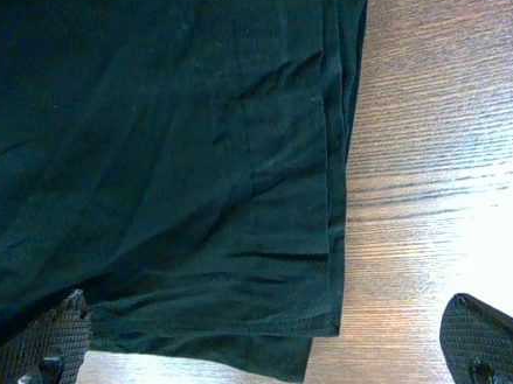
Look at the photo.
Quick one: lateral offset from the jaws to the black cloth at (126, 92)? 0.089 m to the left
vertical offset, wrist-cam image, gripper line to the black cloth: 0.018 m up
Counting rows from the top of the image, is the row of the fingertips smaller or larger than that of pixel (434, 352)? smaller
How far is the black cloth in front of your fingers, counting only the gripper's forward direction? 0.165 m
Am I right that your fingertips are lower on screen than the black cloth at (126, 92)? yes
